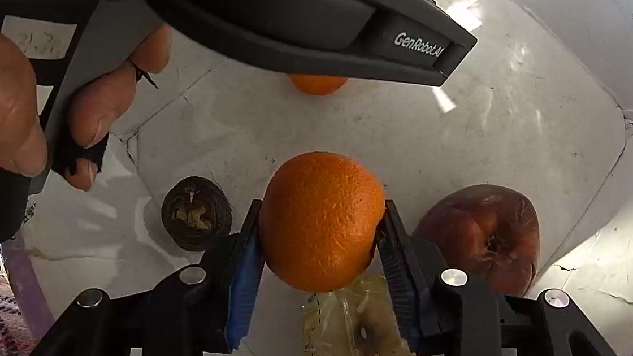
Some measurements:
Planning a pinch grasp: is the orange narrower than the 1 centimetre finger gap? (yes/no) No.
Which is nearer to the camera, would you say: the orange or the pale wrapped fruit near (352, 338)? orange
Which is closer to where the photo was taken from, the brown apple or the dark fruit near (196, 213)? brown apple
